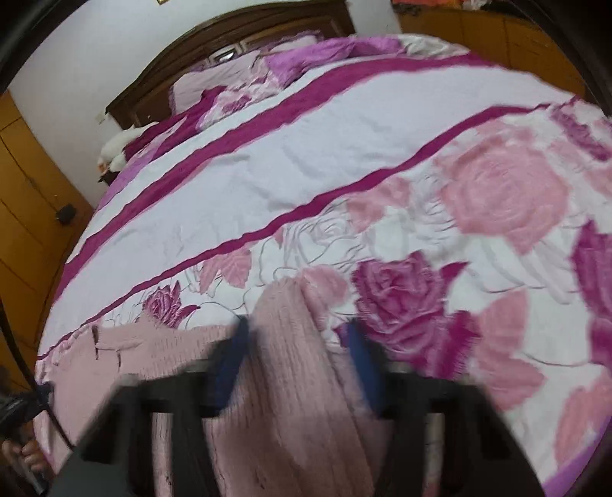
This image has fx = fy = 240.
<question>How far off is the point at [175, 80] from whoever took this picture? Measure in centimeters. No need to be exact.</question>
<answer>about 118 cm</answer>
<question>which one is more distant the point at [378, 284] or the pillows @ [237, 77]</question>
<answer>the pillows @ [237, 77]</answer>
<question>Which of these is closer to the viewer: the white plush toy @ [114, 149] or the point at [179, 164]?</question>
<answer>the point at [179, 164]</answer>
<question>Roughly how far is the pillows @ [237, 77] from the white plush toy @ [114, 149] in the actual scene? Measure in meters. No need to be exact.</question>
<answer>about 1.12 m</answer>
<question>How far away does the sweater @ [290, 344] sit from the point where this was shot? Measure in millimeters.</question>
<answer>about 125 mm</answer>
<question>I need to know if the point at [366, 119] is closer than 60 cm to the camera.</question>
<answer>yep</answer>
